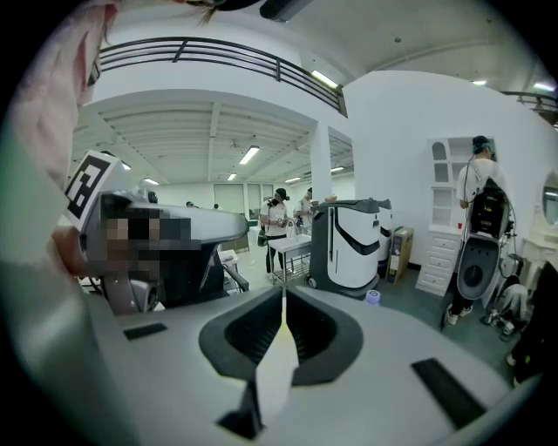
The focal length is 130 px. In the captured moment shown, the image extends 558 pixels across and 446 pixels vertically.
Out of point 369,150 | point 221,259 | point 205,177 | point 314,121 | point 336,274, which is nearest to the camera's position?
point 336,274

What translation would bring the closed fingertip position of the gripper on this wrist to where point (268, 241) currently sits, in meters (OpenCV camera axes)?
(-0.239, 0.263, 1.878)

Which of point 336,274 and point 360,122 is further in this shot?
point 360,122

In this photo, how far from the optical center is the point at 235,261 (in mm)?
1338

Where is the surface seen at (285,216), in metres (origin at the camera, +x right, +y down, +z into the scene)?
(0.010, -0.084, 2.296)

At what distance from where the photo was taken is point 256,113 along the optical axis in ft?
5.81

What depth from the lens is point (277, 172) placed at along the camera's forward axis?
17.382 feet

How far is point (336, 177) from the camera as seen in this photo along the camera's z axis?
508.7 centimetres

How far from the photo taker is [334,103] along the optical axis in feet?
7.13

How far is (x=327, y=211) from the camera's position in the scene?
1268mm

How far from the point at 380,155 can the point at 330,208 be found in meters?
1.60

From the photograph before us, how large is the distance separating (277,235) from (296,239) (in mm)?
440

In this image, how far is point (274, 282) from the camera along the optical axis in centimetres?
204.2

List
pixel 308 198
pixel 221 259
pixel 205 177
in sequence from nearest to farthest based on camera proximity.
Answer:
pixel 221 259
pixel 308 198
pixel 205 177

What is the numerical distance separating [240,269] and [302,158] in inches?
148.05

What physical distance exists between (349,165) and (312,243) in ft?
13.85

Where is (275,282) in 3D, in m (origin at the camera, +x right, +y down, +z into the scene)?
(-0.149, 1.013, 2.035)

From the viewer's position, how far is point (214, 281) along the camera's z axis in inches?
32.01

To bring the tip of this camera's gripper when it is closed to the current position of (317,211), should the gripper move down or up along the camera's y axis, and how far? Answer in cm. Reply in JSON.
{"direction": "up", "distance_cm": 16.1}

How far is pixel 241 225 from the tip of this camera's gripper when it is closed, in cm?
6.5

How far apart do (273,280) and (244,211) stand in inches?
155.06

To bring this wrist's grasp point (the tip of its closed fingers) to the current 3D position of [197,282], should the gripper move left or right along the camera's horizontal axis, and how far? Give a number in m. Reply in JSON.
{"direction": "left", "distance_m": 0.093}

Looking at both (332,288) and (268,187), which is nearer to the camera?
(332,288)

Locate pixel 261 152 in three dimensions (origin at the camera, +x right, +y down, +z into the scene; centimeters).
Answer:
(-65.9, -196.3, 347.4)

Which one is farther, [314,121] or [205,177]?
[205,177]

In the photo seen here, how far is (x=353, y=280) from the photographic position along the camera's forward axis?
1078 millimetres

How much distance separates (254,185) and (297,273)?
177.54 inches
